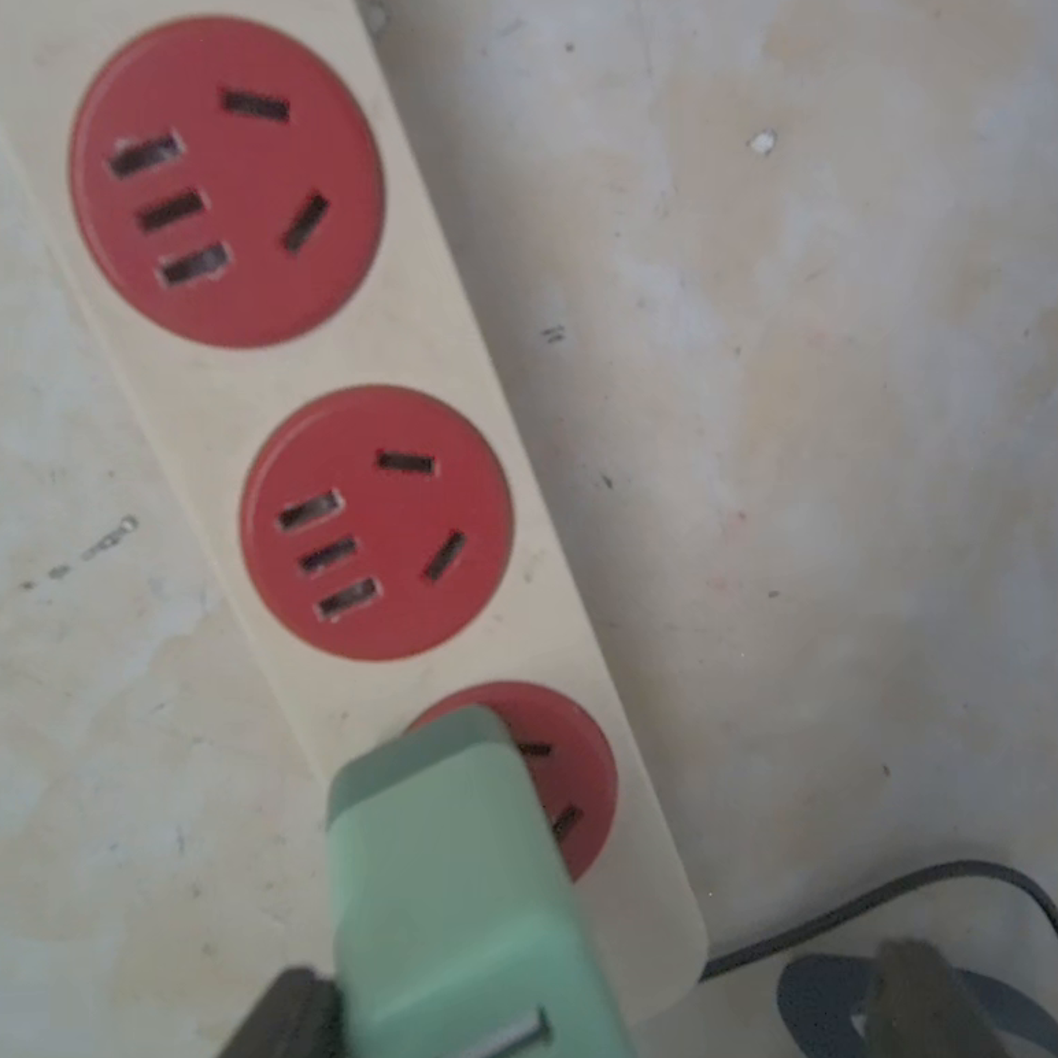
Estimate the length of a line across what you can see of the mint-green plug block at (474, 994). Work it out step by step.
Physical size: about 2.5 cm
Edges: (345, 1044), (595, 949)
Apparent size = sqrt((595 - 345)^2 + (1044 - 949)^2) = 267 px
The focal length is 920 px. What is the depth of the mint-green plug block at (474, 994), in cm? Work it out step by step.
Distance = focal length * physical size / apparent size = 920 * 2.5 / 267 = 8.6 cm
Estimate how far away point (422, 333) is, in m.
0.123
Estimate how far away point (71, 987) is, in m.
0.168
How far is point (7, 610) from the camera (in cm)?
15.1
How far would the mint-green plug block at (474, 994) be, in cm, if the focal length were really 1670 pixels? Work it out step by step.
Distance = focal length * physical size / apparent size = 1670 * 2.5 / 267 = 15.6 cm
